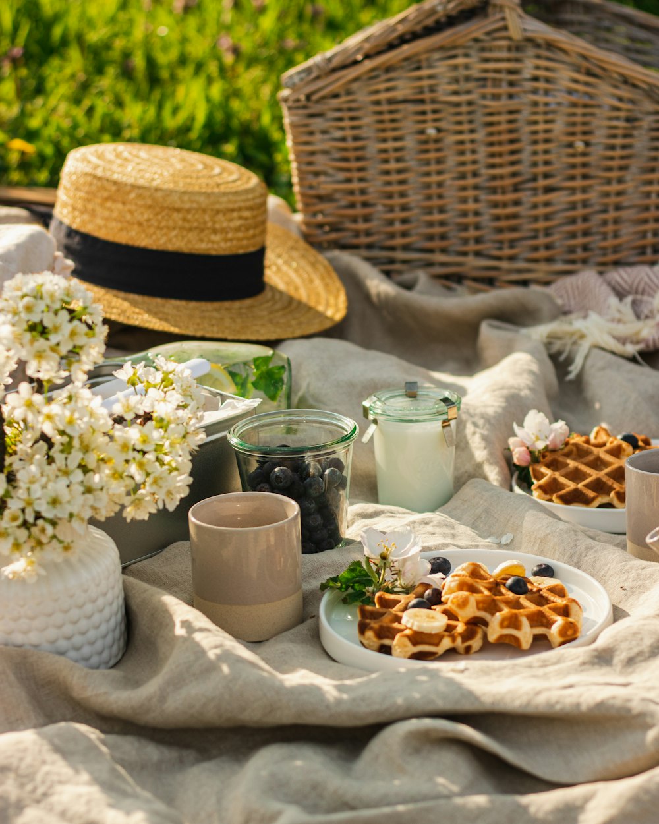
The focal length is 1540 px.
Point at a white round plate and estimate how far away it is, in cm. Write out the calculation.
Location: (373, 661)
Endpoints: (321, 639), (605, 594)
Span in pixels = √((605 - 321)² + (639 - 594)²) = 288 px
Physical span ≈ 19.7 cm
Depth = focal length · physical span / span in pixels = 1540 · 19.7 / 288 = 105.3 cm
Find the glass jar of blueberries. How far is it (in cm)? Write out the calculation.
Location: (300, 467)
Endpoints: (263, 412), (344, 538)
Span in pixels = √((344 - 263)² + (538 - 412)²) = 150 px
Physical span ≈ 11.3 cm
Depth = focal length · physical span / span in pixels = 1540 · 11.3 / 150 = 116.0 cm
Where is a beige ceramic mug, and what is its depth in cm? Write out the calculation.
Location: (247, 563)
Endpoints: (236, 492), (259, 640)
Span in pixels = √((259 - 236)² + (640 - 492)²) = 150 px
Physical span ≈ 10.3 cm
Depth = focal length · physical span / span in pixels = 1540 · 10.3 / 150 = 105.7 cm
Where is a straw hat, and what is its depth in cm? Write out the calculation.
Location: (188, 247)
Endpoints: (60, 185), (342, 316)
Span in pixels = √((342 - 60)² + (316 - 185)²) = 311 px
Physical span ≈ 32.1 cm
Depth = focal length · physical span / span in pixels = 1540 · 32.1 / 311 = 159.0 cm
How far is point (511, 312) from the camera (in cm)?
171.5
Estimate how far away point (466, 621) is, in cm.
102.5
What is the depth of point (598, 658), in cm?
99.3
